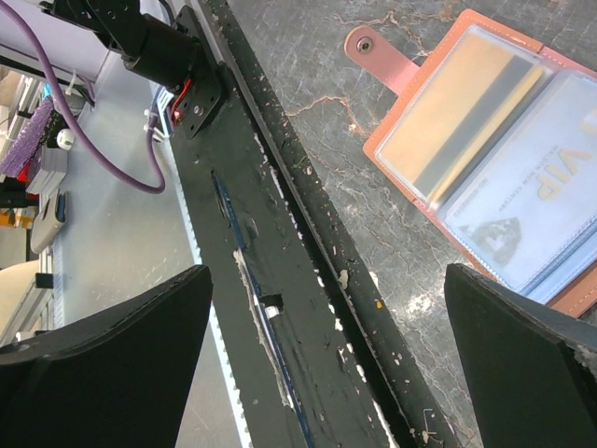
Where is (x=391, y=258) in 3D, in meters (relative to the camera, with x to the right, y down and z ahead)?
(0.057, 0.021, 0.241)

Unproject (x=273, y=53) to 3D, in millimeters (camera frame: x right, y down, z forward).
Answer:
(-22, -157, 373)

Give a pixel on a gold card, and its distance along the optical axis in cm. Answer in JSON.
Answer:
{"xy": [460, 112], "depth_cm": 21.5}

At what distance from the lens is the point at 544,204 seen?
0.174 meters

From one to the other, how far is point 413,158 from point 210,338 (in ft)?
0.770

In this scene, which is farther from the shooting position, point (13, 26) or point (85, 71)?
point (85, 71)

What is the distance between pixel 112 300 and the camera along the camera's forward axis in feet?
1.705

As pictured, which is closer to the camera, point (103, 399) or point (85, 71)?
point (103, 399)

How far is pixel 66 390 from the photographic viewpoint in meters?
0.071

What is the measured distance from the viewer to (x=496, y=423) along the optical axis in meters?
0.101

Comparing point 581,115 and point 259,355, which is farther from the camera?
point 259,355

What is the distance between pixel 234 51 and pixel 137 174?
0.213 meters

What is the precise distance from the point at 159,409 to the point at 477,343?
0.294ft

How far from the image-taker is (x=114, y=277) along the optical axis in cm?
52.7

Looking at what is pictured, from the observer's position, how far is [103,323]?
0.306 feet

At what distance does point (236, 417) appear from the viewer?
31.2cm

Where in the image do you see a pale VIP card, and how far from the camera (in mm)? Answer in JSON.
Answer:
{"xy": [572, 176], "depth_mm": 168}

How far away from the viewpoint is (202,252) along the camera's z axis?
38.6cm

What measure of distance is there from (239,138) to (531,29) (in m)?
0.254
